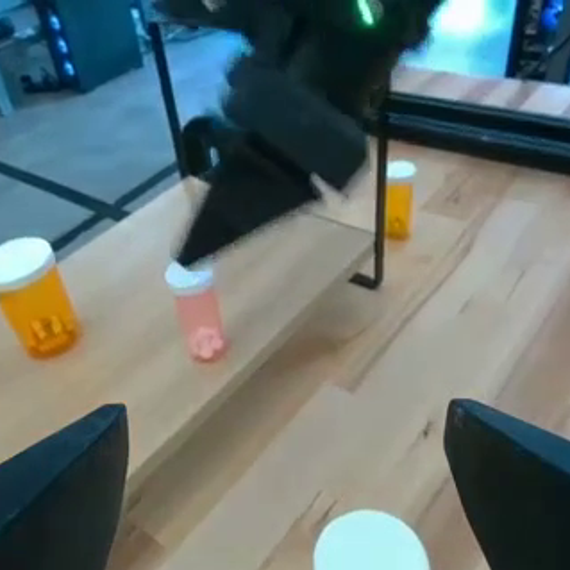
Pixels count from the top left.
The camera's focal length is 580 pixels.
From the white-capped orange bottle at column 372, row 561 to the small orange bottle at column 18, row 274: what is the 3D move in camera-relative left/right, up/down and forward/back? 17.9 centimetres to the left, then 12.4 centimetres up, then 10.4 centimetres forward
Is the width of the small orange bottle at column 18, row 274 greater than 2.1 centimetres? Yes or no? yes
